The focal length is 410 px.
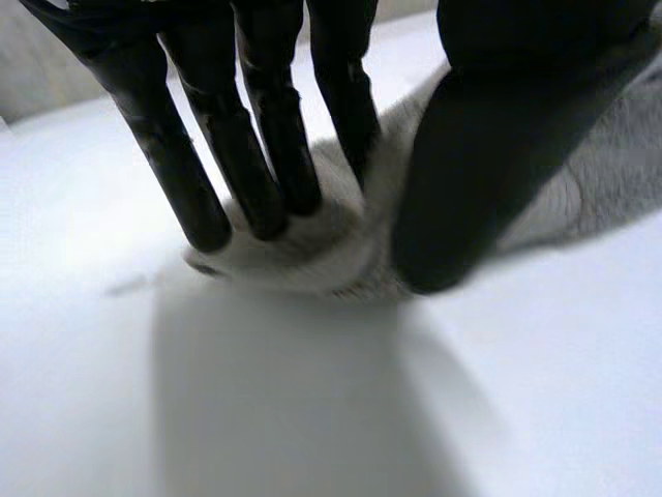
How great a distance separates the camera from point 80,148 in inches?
16.36

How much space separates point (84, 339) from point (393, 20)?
715 mm

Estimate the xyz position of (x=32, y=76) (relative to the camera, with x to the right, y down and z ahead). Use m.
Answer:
(-0.453, -0.266, 0.610)

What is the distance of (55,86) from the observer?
62.4 cm

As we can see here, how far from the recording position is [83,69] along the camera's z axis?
622 millimetres

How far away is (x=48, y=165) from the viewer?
0.395 m

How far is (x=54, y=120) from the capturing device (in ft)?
1.944

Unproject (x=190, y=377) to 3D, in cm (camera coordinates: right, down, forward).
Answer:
(-5.7, 5.1, 16.3)

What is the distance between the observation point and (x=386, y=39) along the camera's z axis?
0.597 meters

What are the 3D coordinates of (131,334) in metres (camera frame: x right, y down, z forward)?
(-0.091, 0.038, 0.184)

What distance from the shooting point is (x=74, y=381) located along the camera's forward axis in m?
0.168

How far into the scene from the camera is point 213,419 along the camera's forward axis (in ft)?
0.486

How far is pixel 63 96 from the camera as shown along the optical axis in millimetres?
633
